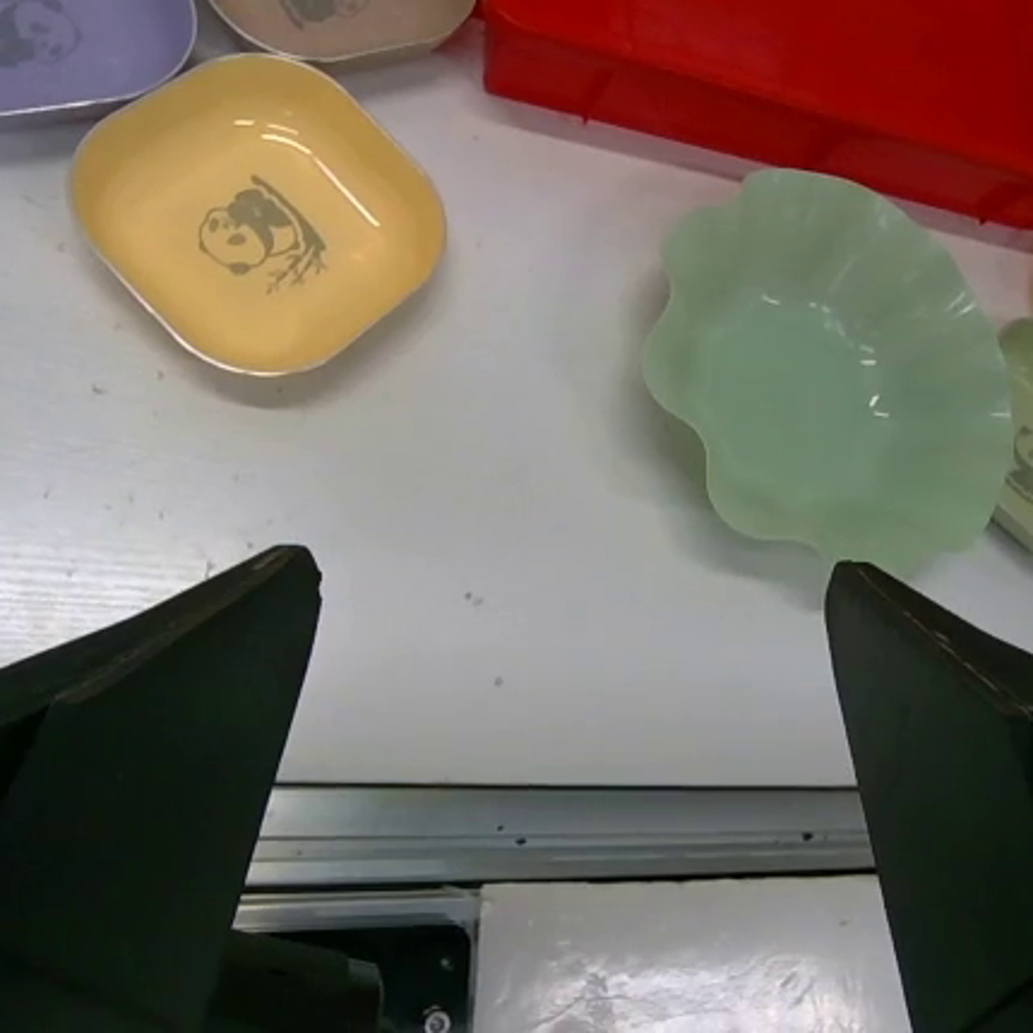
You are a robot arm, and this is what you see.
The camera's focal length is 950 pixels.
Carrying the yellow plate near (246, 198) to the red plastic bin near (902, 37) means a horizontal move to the right in the frame.
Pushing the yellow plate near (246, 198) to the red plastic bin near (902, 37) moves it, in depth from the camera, farther
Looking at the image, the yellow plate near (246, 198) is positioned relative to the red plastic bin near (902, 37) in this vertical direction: down.
